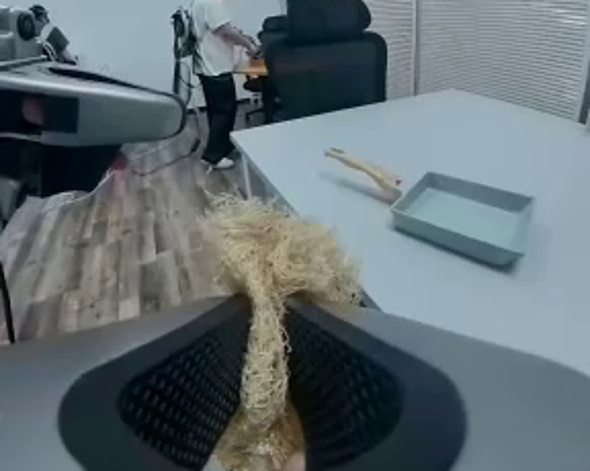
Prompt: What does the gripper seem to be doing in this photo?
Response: It seems to be holding a stringy bundle next to a table, perhaps to move it.

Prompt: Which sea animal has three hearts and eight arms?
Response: An octopus has three hearts and eight arms.

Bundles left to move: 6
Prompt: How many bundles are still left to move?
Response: 6 bundles

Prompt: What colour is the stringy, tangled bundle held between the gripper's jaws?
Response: The stringy bundle is a pale yellowish beige.

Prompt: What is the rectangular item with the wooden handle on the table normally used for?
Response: Cooking or frying food

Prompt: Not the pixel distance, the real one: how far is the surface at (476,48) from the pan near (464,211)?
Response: 1383 mm

